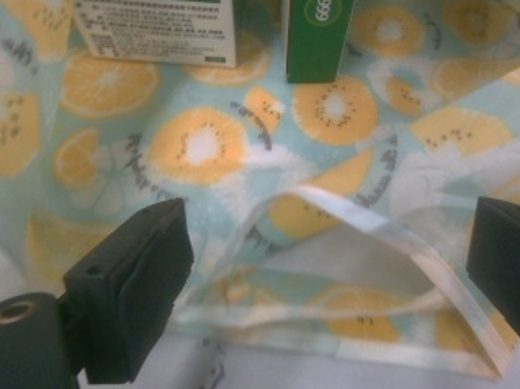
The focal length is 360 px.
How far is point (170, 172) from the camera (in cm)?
16.3
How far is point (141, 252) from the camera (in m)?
0.073
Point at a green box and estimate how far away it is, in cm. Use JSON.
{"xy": [314, 17], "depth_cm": 15.9}
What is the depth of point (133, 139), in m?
0.168
